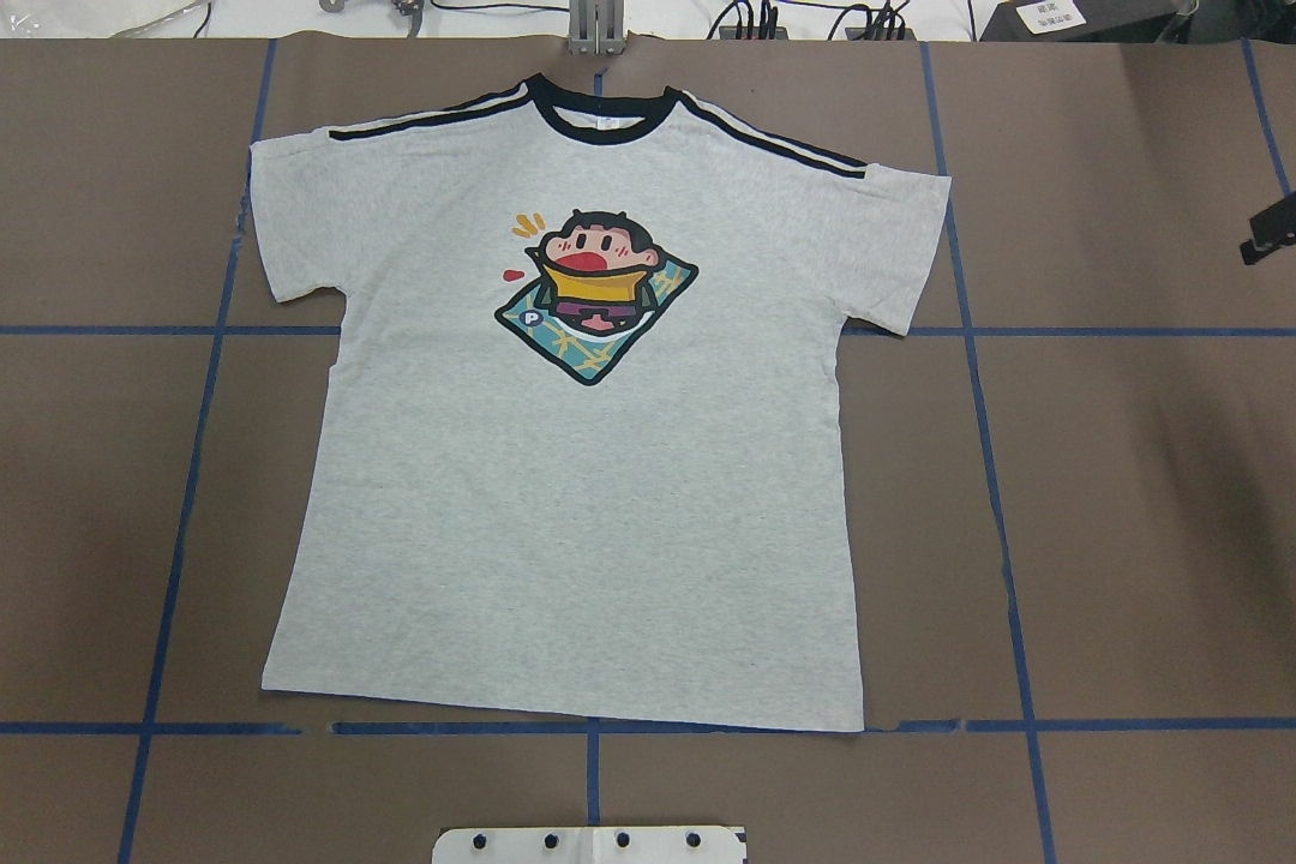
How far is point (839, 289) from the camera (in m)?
0.915
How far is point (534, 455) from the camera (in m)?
0.848
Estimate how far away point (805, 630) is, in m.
0.789
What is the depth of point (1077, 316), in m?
0.909
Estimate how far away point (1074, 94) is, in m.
1.023
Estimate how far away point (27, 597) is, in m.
0.792
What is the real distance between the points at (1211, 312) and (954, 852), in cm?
63.5
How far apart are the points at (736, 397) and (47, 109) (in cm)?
87.3
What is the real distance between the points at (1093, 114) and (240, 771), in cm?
117.1
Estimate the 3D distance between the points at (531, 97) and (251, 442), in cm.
51.0
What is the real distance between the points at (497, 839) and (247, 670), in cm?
27.4
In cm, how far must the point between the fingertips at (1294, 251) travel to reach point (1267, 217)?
9.2
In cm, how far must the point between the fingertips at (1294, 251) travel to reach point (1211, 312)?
15.0
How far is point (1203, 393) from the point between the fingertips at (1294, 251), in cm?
17.0
